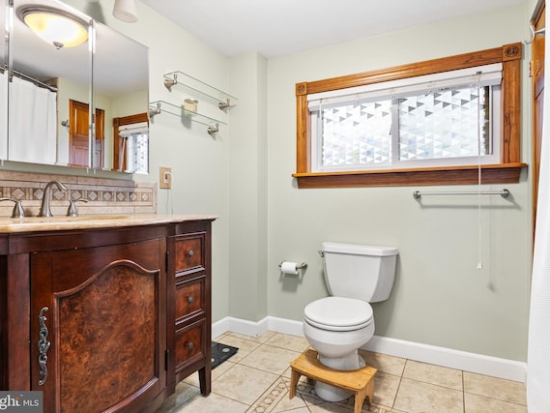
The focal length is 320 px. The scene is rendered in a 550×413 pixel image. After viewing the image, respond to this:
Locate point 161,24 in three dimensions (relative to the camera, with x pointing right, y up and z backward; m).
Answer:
(-0.70, 1.12, -1.98)

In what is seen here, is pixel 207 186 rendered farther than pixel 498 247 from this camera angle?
Yes

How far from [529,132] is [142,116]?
7.14ft

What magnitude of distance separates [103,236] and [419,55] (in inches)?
81.7

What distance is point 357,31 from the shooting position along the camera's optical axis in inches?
82.8

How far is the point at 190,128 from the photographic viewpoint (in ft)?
7.22

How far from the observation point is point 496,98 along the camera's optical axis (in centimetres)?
187

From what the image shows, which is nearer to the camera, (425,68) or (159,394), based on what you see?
(159,394)

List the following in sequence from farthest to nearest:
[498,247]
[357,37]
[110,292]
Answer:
[357,37]
[498,247]
[110,292]

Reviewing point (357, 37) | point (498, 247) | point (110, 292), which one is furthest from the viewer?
point (357, 37)

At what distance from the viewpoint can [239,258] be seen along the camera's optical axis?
2471 millimetres

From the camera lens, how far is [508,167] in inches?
68.4

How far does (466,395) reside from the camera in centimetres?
163

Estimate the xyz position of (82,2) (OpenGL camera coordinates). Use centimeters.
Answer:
(-93, 99, -157)

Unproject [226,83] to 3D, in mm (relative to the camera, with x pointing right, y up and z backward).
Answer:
(-380, 972, -2520)

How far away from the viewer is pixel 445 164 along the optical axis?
6.52 ft

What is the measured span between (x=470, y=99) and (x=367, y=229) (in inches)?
40.9

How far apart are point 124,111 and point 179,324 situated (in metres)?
1.15

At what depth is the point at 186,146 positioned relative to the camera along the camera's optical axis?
7.10 ft

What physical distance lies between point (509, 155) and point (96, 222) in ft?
6.88

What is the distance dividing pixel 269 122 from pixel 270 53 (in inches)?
20.3

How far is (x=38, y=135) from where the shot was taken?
140 cm
